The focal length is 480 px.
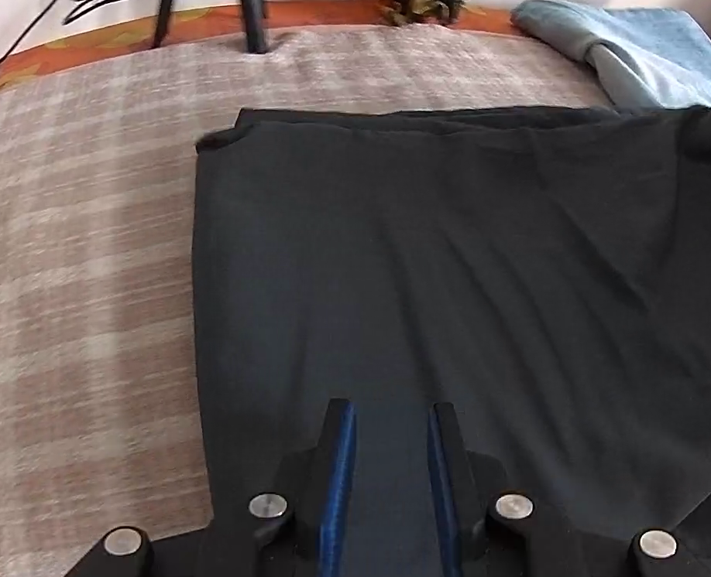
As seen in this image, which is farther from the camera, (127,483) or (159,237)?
(159,237)

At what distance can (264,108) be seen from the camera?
25.1cm

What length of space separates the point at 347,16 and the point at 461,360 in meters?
0.318

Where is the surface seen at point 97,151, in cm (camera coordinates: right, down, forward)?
(-13.9, -7.3, 22.2)

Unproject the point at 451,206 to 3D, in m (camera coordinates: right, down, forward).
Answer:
(0.042, -0.036, 0.204)

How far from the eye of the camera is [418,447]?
0.467 feet

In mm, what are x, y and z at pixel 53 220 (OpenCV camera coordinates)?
(-144, -32, 193)

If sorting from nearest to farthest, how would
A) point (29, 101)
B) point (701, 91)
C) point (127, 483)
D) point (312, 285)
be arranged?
1. point (127, 483)
2. point (312, 285)
3. point (29, 101)
4. point (701, 91)

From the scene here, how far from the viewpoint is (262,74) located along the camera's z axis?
0.271 metres

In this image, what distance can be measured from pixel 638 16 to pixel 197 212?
1.562 feet

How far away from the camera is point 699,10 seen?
17.38 inches

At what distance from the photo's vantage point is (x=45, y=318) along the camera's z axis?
6.53 inches

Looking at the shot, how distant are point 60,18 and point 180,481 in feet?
1.236

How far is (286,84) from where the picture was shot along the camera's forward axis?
26.7 centimetres

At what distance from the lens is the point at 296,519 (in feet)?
0.237

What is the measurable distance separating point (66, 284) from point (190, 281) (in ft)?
0.188

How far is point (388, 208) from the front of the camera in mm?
198

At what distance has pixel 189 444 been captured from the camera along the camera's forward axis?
146mm

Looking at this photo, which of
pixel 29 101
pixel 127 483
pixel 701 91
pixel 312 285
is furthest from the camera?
pixel 701 91

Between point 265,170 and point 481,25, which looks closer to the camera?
point 265,170

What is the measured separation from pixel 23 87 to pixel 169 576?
13.33 inches

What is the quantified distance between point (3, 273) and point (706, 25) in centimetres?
80.7

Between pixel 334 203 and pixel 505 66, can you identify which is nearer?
pixel 334 203
